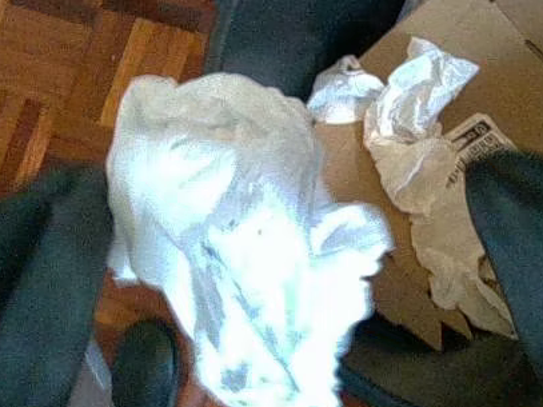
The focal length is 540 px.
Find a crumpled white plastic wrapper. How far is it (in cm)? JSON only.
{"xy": [236, 250], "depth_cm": 8.8}
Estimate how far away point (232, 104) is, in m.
0.10
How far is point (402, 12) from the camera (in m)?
0.37
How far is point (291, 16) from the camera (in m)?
0.32
